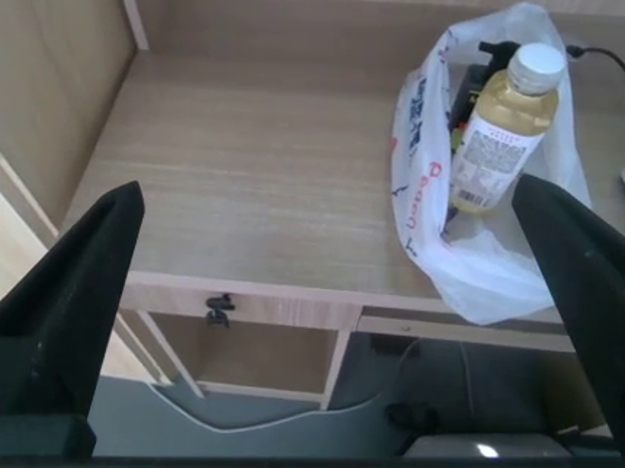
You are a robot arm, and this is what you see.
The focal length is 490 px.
Operator: depth from camera for the bottle at <519, 99>
(in centimeters)
Robot: Depth: 38.8 centimeters.
Operator: Depth to the bag at <471, 255>, please. (in centimeters)
Robot: Its depth is about 37.5 centimeters.
Operator: Not the length, the width: how wide is the bottle at <519, 99>? (in centimeters)
Robot: Somewhere near 6.0 centimeters.
